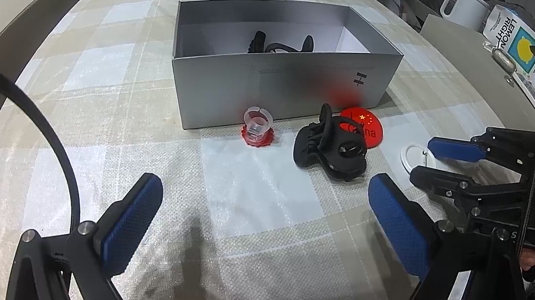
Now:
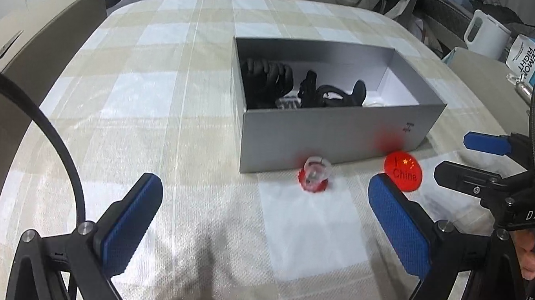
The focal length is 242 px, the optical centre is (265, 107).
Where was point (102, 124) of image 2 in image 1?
[64, 96]
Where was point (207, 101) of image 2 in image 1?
[159, 66]
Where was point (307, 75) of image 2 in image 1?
[256, 35]
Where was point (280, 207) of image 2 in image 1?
[222, 161]
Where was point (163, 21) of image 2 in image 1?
[127, 1]
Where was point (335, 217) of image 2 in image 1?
[281, 171]
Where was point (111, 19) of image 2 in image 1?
[80, 4]
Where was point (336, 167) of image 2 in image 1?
[285, 122]
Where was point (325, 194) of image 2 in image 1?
[270, 148]
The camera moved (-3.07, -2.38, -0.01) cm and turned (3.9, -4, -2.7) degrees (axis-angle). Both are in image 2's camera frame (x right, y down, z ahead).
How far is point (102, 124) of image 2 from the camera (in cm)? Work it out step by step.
Same point in image 1: (64, 96)
Lens distortion: too large to triangulate
Depth by eye ≈ 19.1 cm
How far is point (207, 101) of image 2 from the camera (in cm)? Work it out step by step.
Same point in image 1: (159, 66)
Lens distortion: too large to triangulate
Depth by eye ≈ 23.3 cm
